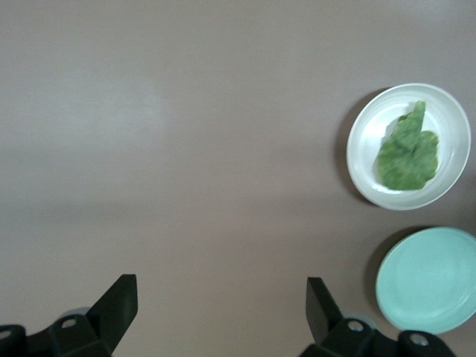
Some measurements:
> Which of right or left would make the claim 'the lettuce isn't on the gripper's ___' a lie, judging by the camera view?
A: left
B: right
B
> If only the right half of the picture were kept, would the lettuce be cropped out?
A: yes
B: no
B
